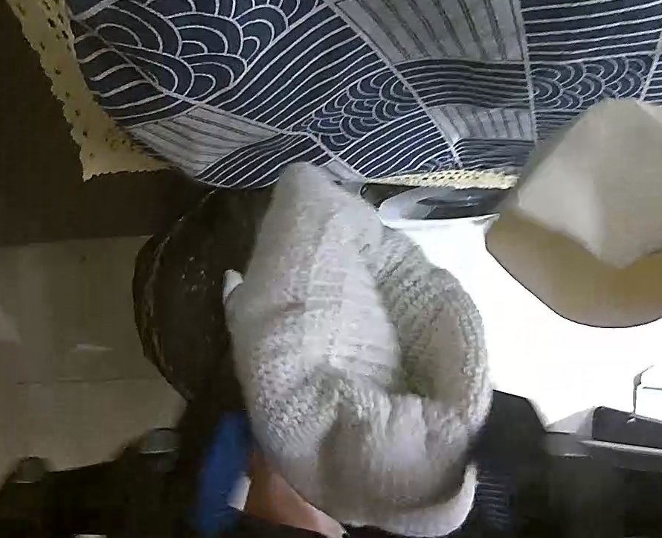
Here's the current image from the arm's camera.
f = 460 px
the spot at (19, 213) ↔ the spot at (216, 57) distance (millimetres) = 814
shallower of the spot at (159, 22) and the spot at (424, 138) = spot at (159, 22)
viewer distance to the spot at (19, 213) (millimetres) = 746
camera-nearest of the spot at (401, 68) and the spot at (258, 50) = spot at (258, 50)
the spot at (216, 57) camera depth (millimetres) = 162
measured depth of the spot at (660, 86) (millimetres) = 202
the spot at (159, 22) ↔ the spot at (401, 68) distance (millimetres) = 144
